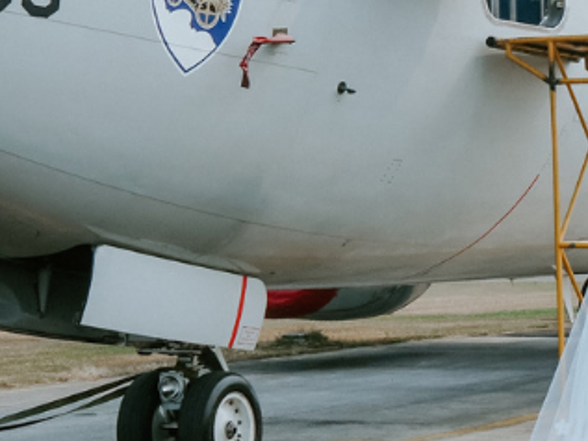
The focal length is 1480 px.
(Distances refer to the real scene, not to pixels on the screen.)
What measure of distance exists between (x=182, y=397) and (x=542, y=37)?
242 cm

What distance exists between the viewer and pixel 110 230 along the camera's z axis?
19.7 feet

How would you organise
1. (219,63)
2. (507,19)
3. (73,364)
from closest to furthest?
(219,63) → (507,19) → (73,364)

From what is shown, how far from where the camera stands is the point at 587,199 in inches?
316

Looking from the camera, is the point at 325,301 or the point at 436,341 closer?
the point at 325,301

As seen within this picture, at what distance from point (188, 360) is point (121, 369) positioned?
7.17 meters

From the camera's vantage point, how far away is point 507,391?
11.4 m

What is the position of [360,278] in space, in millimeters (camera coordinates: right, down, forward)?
(340, 296, 7525)

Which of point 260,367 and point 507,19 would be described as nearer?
point 507,19

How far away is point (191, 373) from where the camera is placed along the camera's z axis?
6.94 meters

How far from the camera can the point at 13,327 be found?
6639 millimetres

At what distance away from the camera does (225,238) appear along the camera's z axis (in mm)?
6338

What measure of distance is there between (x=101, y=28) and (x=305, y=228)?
1.43m

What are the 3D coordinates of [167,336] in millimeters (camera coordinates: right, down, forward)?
(-519, 482, 6271)

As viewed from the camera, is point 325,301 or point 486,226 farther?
point 325,301

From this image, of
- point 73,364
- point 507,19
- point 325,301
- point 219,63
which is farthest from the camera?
point 73,364

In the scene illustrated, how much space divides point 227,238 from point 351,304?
231 inches

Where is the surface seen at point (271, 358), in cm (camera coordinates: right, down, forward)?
(-22, 142, 1539)

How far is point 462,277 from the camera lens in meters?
8.39

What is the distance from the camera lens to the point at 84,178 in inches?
226

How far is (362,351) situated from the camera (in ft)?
53.1

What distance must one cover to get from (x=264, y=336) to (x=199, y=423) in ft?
42.1

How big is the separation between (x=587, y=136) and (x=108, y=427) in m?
4.08
